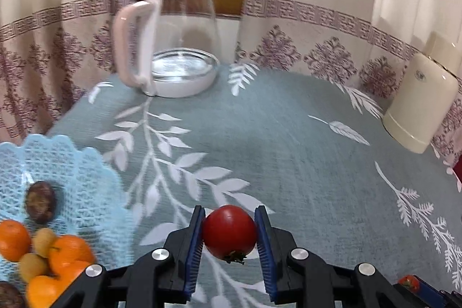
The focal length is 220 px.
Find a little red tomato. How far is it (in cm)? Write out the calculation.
Location: (229, 231)
Opposite edges: (214, 256), (244, 210)
Apparent span = √((244 - 214)² + (256 - 210)²) = 55 px
Actual span ≈ 2.8 cm
Distance from the camera = focal length · actual span / apparent span = 220 · 2.8 / 55 = 11.2 cm
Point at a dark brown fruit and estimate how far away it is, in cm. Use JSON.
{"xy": [40, 197], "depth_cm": 15.0}
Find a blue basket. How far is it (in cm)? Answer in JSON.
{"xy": [92, 201], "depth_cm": 17.0}
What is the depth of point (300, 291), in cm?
6.5
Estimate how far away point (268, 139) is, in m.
0.294
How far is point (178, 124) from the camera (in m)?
0.295
